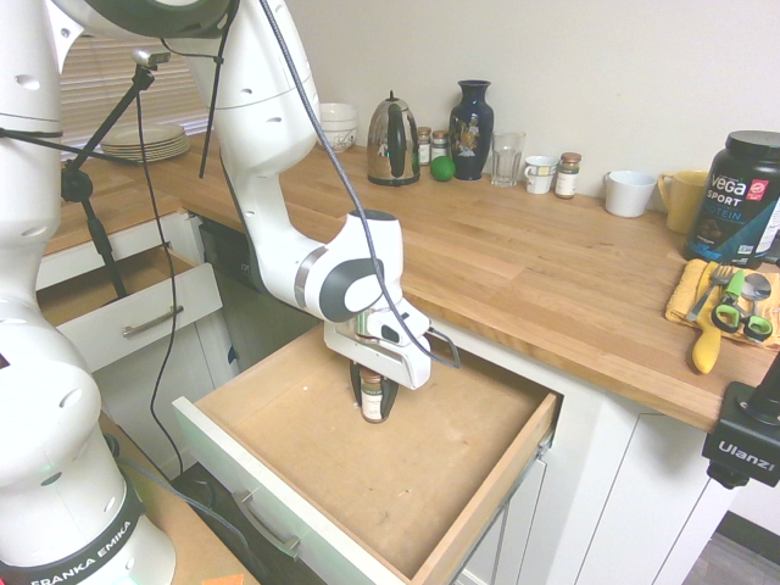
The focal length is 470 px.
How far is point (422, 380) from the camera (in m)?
0.700
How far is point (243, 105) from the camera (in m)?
0.430
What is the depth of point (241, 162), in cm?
48.7
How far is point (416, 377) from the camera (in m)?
0.689
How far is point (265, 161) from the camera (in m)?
0.471
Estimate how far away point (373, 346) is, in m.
0.736
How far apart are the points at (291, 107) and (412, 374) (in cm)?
40.4
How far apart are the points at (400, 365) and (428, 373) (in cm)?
4.4
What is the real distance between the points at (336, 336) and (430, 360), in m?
0.169
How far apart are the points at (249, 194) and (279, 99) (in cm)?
16.0
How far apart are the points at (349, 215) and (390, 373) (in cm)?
25.0
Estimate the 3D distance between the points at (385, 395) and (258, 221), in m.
0.344
